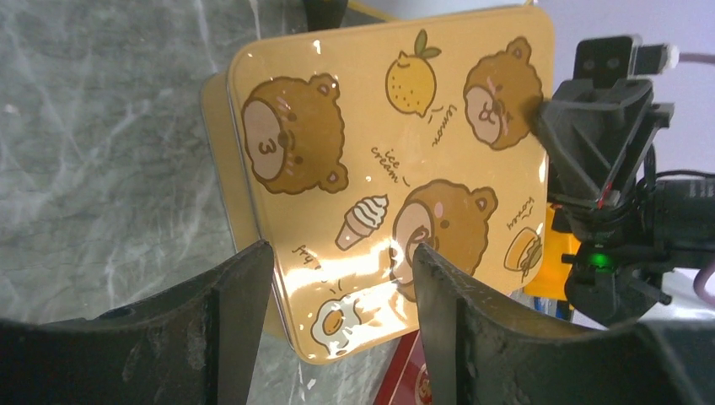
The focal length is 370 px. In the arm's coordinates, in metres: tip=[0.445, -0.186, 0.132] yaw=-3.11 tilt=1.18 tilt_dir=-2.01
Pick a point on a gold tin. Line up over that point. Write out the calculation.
Gold tin: pixel (380, 158)
Where the gripper would land: (295, 245)
Gap right in the image ≈ 0.034 m
Gap up in the image ≈ 0.043 m
Image right, in the arm's axes = (cos(yaw), sin(yaw)) = (cos(-3.11), sin(-3.11)) = (-1.000, -0.032)
Image up, in the arm's axes = (-sin(yaw), cos(yaw)) = (0.032, -1.000)
Move = gap right × image right + gap up × image up = 0.034 × (-1.000, -0.032) + 0.043 × (0.032, -1.000) = (-0.033, -0.044) m
New position = tip + move = (0.445, -0.186) + (-0.033, -0.044) = (0.412, -0.230) m
Length of the move = √((-0.033)² + (-0.044)²) = 0.055 m
Lined up to begin with (within 0.02 m)? 0.055 ≥ 0.02, so no
